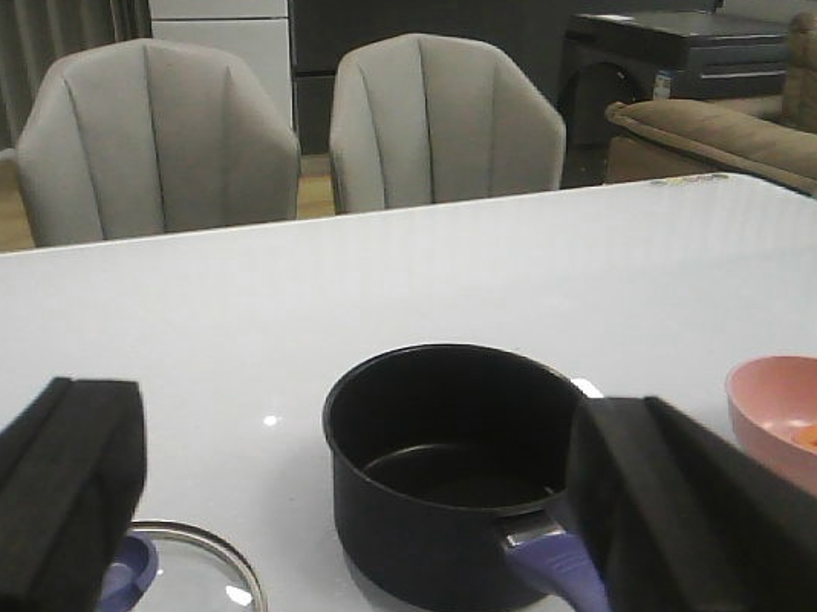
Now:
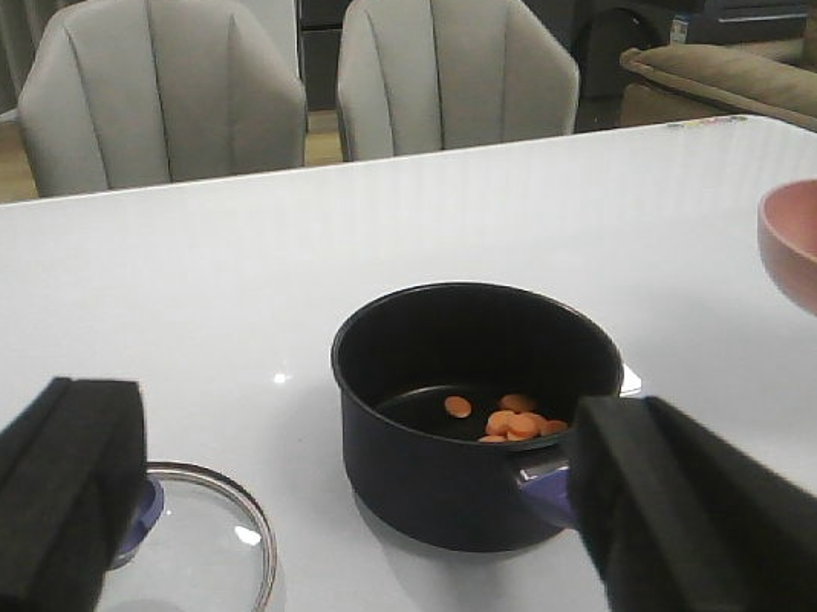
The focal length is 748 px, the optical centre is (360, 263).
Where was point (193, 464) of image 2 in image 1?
[185, 523]
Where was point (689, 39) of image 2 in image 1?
[673, 93]
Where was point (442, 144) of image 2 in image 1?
[433, 195]
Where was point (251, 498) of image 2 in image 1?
[243, 558]
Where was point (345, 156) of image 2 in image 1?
[337, 207]
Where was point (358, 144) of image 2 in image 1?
[351, 194]
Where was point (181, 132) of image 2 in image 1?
[176, 179]
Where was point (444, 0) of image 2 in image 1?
[434, 56]
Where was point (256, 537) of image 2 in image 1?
[247, 598]
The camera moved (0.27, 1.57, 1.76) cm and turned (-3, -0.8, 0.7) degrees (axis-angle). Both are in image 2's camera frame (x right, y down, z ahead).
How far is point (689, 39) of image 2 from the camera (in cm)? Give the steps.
Same point in image 1: (673, 93)
Lens distortion: small
Without the rotation = (673, 93) rotated by (3, 0.8, -0.7) degrees = (687, 46)
Parallax in y = 46 - 39 = 7 px, too small to triangulate
Depth: about 195.3 cm
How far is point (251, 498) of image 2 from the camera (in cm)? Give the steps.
Same point in image 1: (243, 558)
Lens distortion: small
Without the rotation = (243, 558) rotated by (3, 0.8, -0.7) degrees = (259, 514)
Parallax in y = 514 - 498 = 16 px
Pixels from centre = 514 - 263 = 251 px
Depth = (focal length * move down - pixels from centre * move ahead) / parallax = (748 * 1.57 - 251 * 1.76) / 16 = (1174.36 - 441.76) / 16 = 732.6 / 16 = 45.8 cm
